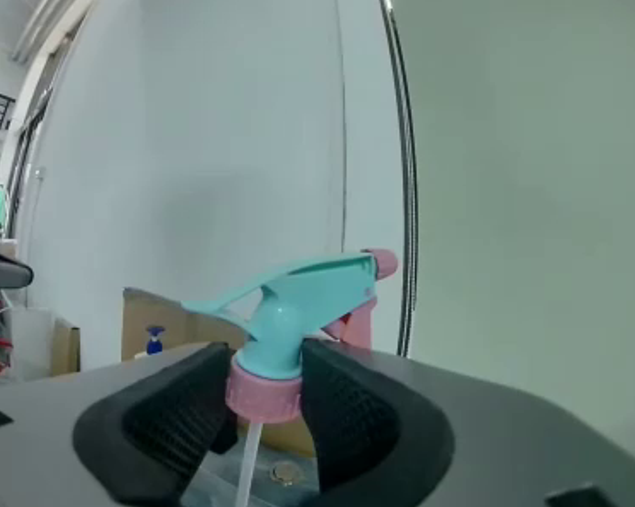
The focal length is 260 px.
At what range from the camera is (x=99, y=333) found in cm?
70.7

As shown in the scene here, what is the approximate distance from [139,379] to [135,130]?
968 millimetres

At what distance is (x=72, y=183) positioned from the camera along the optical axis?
85.7 centimetres

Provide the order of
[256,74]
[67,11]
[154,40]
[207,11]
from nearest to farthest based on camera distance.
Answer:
[256,74] < [207,11] < [154,40] < [67,11]

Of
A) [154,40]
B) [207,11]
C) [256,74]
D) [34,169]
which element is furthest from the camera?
[34,169]

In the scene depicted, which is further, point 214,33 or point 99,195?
point 99,195

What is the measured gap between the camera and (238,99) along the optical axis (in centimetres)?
55.3

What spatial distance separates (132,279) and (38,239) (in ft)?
3.864

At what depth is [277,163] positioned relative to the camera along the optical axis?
513mm

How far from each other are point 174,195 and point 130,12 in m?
1.408

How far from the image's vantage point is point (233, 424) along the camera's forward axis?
0.395m

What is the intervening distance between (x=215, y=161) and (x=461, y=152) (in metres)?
0.591

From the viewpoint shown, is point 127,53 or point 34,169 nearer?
point 127,53

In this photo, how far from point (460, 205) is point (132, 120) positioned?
1074 millimetres

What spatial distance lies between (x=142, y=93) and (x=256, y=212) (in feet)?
2.428

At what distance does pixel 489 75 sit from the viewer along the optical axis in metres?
0.525

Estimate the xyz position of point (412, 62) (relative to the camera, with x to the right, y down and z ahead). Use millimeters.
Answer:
(280, -500, 581)

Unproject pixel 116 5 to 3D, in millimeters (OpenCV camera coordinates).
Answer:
(-1343, -1727, 944)

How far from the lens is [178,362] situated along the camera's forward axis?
0.084 metres

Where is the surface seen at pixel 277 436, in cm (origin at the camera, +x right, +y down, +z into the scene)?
(-6.2, 34.9, 44.6)

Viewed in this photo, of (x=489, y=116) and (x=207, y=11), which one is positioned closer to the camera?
(x=489, y=116)

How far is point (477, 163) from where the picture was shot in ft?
1.786

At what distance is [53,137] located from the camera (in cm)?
105.5
